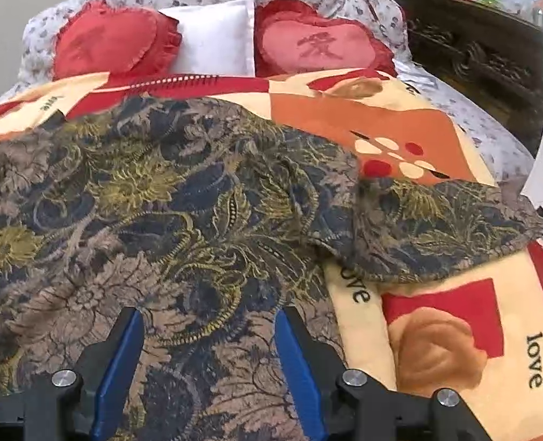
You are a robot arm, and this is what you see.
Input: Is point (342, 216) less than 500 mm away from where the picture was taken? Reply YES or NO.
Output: YES
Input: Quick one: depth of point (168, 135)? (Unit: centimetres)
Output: 34.9 cm from the camera.
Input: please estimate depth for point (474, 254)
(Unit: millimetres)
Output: That's 313 mm.
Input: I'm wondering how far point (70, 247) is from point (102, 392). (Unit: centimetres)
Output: I get 26.0 cm.
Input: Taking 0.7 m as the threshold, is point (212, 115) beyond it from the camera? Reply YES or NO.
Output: NO
